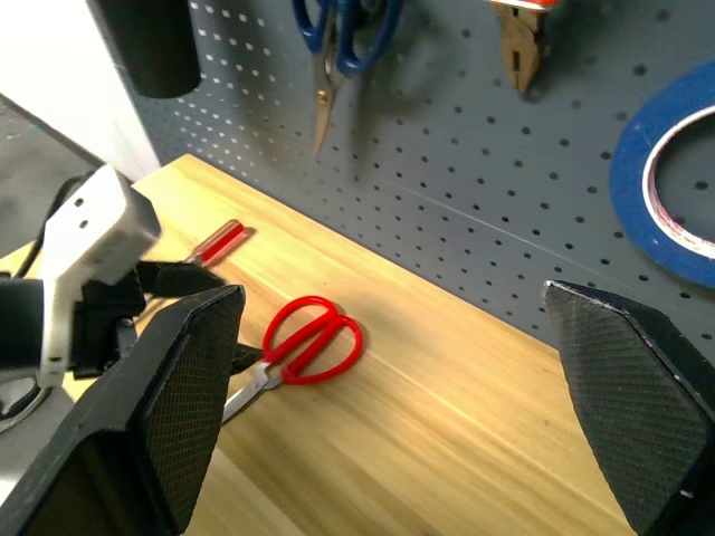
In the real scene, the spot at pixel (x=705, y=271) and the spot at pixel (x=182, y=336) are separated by 11.8 in, point to point.
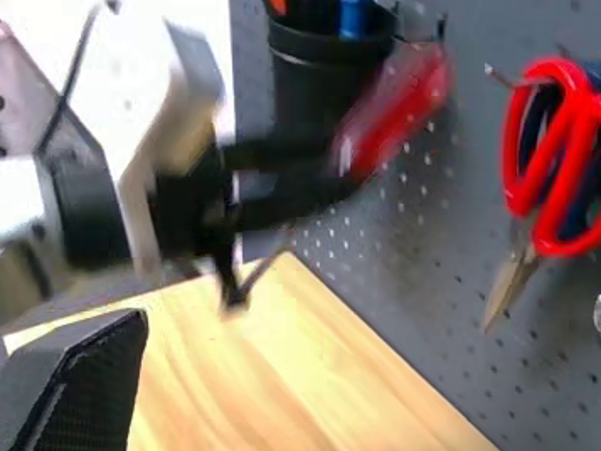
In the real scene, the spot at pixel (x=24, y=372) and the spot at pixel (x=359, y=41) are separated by 13.9 in, point to point.
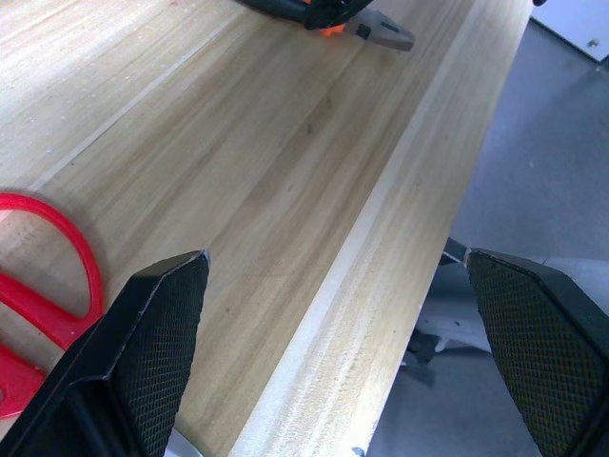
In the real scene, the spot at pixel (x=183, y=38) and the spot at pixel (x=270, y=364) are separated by 8.1 in, point to point.
